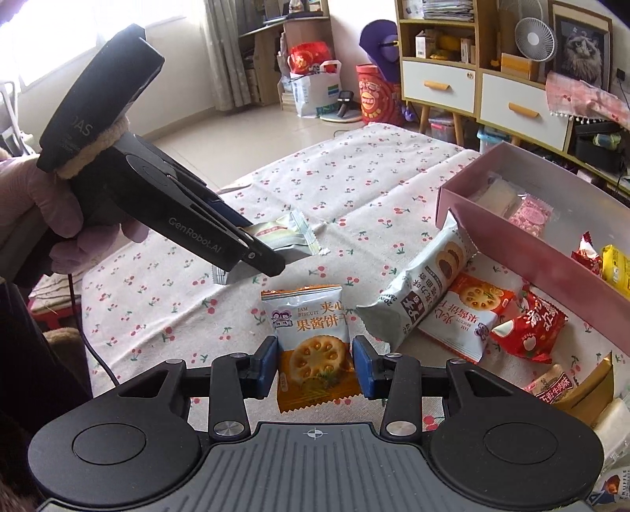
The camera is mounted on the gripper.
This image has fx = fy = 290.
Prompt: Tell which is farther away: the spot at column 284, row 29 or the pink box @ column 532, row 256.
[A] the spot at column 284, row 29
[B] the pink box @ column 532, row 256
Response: [A] the spot at column 284, row 29

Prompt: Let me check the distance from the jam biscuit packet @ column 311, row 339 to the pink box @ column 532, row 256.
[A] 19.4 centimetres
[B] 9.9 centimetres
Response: [A] 19.4 centimetres

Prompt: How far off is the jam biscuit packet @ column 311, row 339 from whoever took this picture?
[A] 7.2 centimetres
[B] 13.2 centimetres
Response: [B] 13.2 centimetres

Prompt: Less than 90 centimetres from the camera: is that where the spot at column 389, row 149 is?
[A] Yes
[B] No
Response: [A] Yes

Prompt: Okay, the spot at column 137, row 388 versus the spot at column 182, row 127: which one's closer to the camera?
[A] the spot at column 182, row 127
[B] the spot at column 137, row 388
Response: [B] the spot at column 137, row 388

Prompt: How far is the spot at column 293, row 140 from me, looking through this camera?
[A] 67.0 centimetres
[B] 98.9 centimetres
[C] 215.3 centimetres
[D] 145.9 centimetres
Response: [D] 145.9 centimetres

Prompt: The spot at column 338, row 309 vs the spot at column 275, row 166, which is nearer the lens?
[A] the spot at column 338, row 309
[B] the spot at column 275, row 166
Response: [A] the spot at column 338, row 309

